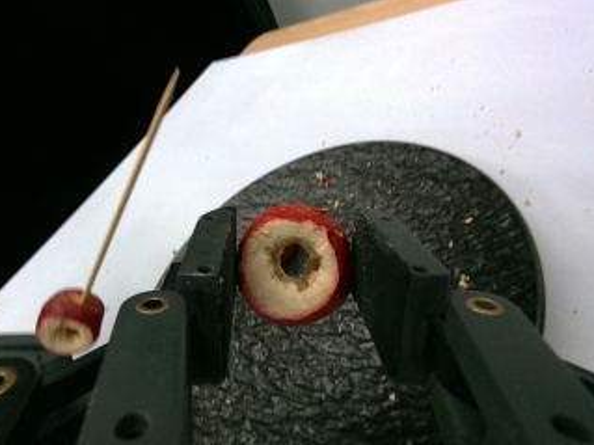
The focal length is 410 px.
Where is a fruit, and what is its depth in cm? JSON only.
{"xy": [298, 282], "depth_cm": 10.4}
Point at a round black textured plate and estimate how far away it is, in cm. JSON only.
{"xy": [308, 393], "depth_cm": 17.3}
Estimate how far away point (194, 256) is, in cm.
8.4
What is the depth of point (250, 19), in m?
1.631
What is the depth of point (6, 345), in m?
0.222
